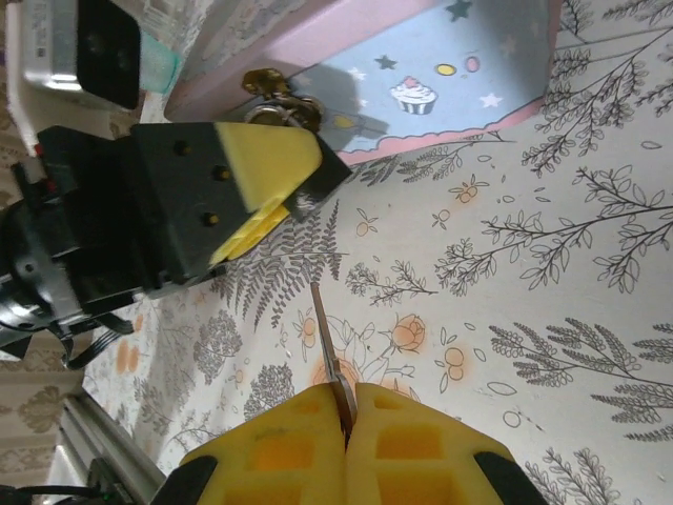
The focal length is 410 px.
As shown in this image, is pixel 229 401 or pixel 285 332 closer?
pixel 285 332

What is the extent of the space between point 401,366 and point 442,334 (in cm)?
2.7

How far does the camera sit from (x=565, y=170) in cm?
15.6

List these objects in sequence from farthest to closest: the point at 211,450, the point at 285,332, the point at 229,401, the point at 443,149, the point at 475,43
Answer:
the point at 229,401
the point at 285,332
the point at 443,149
the point at 475,43
the point at 211,450

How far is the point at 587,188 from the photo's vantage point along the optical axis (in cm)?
14.9

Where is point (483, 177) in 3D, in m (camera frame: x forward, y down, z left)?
(0.181, -0.033, -0.063)

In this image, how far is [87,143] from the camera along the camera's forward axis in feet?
0.48

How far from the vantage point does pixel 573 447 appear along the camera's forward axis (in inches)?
5.36

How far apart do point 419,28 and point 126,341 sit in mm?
475

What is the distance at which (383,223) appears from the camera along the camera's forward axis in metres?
0.22

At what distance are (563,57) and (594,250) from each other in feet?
0.27

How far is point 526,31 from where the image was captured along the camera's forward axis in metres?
0.12

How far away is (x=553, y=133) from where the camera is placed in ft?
0.53

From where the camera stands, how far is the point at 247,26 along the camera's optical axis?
16.2 cm

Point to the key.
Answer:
(327,337)

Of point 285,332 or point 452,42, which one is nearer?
point 452,42

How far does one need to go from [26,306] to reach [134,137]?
8.5cm

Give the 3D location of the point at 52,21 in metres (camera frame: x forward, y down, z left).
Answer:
(0.150, -0.085, 0.106)
